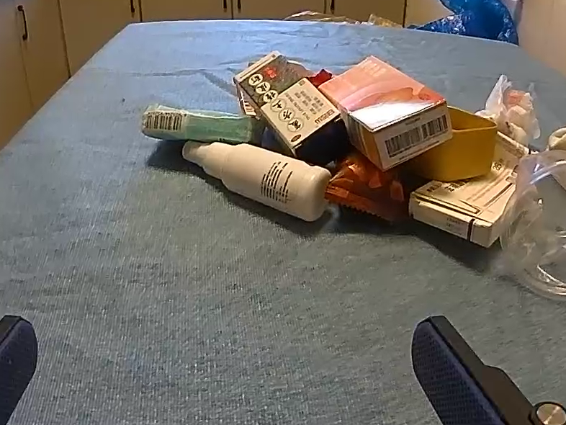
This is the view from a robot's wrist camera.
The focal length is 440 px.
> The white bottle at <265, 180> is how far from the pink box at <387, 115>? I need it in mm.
About 74 mm
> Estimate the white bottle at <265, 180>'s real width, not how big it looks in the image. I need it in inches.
About 1.2 in
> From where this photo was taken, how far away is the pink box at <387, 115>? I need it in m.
About 0.216 m
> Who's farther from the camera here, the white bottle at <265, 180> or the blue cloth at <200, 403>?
The white bottle
